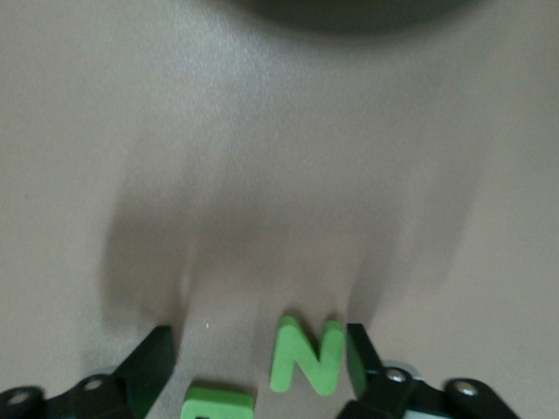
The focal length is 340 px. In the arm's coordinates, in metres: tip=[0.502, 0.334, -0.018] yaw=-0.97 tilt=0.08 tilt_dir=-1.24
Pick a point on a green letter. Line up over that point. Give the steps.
Green letter: at (293, 348)
Where the gripper would land: (259, 333)
Gap right in the image: about 0.015 m
Gap up in the image: about 0.002 m
Image right, in the arm's axes = (cos(yaw), sin(yaw)) = (cos(-0.97), sin(-0.97)) = (0.565, -0.825)
Image up, in the arm's axes = (-sin(yaw), cos(yaw)) = (0.825, 0.565)
Move = gap right * image right + gap up * image up = 0.015 * (0.565, -0.825) + 0.002 * (0.825, 0.565) = (0.010, -0.011) m
New position = tip + move = (0.502, 0.334) + (0.010, -0.011) = (0.512, 0.323) m
Distance to move = sqrt(0.010^2 + (-0.011)^2) = 0.015 m
Lined up already (within 0.02 m)? 0.015 < 0.02, so yes
